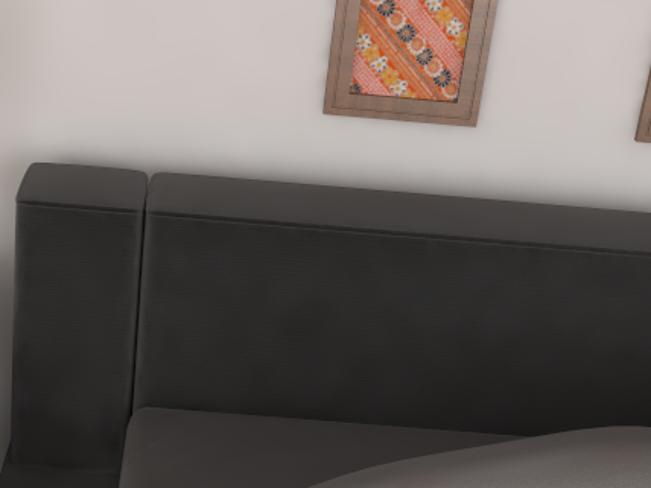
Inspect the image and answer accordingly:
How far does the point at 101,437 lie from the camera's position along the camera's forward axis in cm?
172

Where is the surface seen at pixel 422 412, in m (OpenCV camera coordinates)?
(0.12, 0.22, 1.73)

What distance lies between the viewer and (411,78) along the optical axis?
175 cm

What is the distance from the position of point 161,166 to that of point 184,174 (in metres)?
0.06

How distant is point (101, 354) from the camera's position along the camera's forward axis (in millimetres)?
1674

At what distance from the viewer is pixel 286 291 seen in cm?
166

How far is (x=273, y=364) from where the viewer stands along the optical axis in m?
1.69

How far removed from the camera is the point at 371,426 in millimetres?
1708

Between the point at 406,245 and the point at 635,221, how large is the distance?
0.30 meters

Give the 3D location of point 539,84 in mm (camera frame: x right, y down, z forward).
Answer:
(274, -205, 1772)

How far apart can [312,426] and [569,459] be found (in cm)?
40

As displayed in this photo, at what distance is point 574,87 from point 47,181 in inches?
27.0

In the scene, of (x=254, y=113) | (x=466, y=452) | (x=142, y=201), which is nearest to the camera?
(x=466, y=452)

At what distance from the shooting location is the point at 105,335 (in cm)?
166

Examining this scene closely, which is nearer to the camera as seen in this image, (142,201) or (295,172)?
(142,201)

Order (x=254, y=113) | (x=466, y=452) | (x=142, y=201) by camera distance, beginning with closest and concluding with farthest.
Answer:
(x=466, y=452) → (x=142, y=201) → (x=254, y=113)

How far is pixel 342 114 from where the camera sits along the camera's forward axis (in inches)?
69.3

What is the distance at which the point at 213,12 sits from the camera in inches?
67.2

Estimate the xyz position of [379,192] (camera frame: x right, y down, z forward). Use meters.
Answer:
(0.07, -0.07, 1.74)

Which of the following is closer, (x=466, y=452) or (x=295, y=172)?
(x=466, y=452)

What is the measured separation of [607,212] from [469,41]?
11.1 inches

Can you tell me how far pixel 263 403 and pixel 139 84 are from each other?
0.44m

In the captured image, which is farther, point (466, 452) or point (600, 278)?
point (600, 278)
